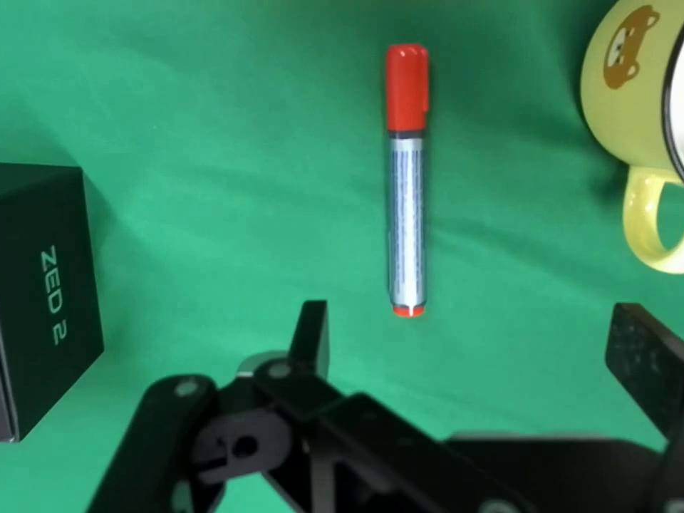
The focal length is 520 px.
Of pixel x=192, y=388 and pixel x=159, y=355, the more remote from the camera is pixel x=159, y=355.
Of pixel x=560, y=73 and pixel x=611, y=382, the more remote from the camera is pixel x=611, y=382.
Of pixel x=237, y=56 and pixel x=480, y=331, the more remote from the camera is pixel x=480, y=331.
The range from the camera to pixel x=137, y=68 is 9.6 in.
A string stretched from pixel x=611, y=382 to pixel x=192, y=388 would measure 10.5 in.
